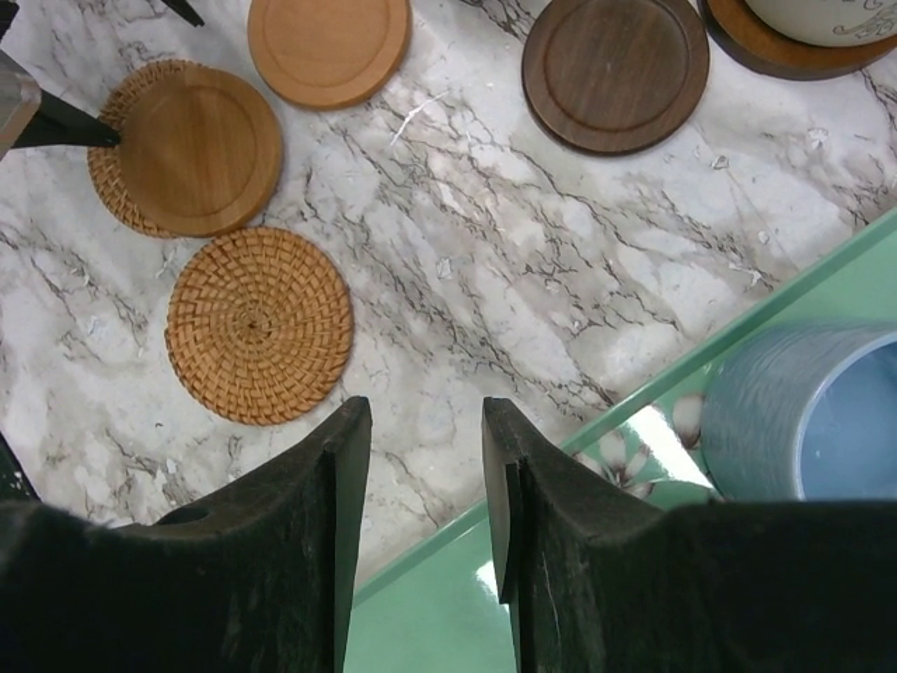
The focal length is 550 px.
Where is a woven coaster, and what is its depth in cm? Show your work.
Position in the image: (259, 309)
Opposite edges: (227, 416), (293, 234)
Size in the image = sqrt((293 - 227)^2 + (416 - 234)^2) = 194 px
Actual size ≈ 10.5 cm
Depth = focal length * actual size / size in the image = 550 * 10.5 / 194 = 29.8 cm
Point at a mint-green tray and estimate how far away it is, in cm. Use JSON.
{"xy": [428, 616], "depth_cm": 28.6}
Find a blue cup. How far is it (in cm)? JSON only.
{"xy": [799, 421], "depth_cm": 18.0}
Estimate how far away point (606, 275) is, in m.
0.28
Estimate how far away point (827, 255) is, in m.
0.24
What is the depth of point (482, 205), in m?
0.28
